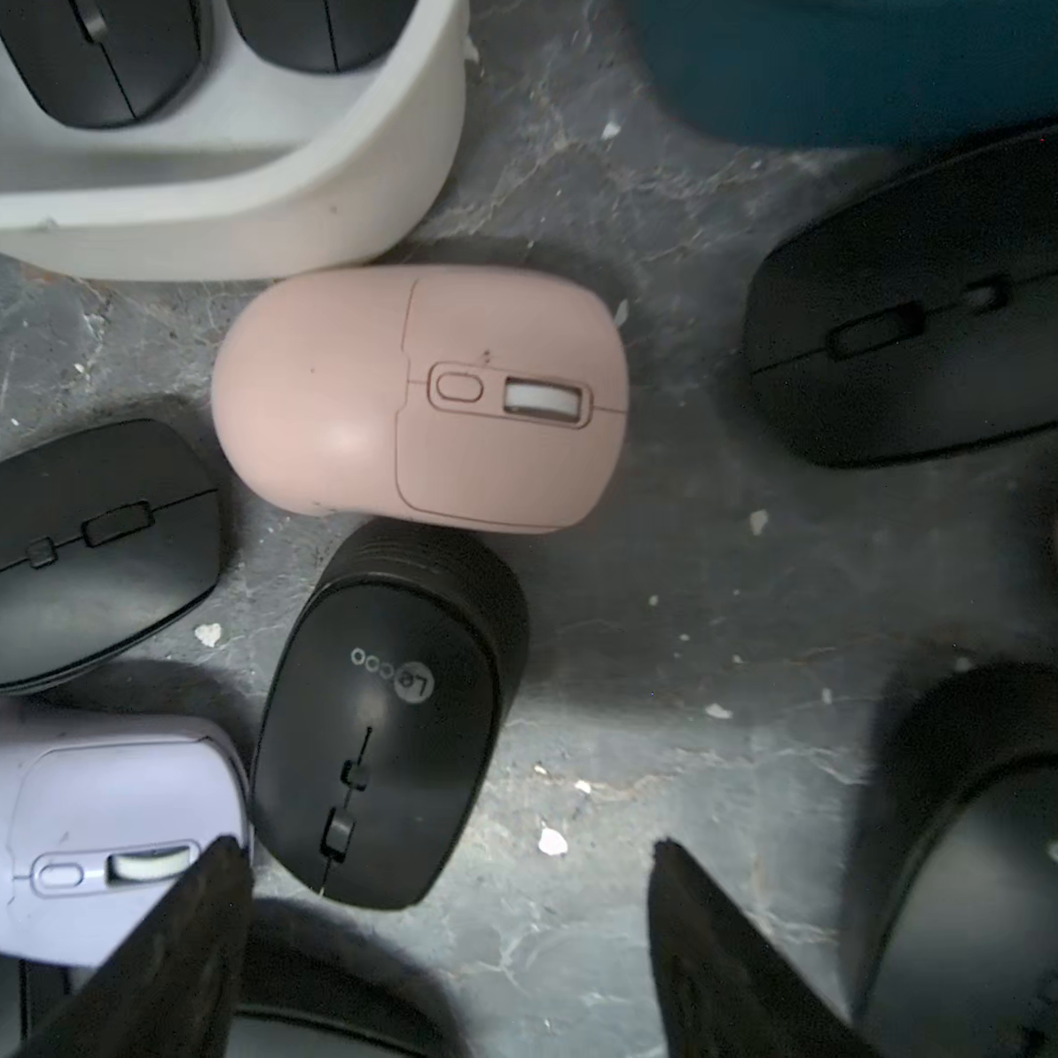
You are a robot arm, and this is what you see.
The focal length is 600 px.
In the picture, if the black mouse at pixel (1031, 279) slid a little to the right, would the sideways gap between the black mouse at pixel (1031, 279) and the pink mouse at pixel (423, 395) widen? yes
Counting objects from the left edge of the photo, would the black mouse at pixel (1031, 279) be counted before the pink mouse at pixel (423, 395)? no
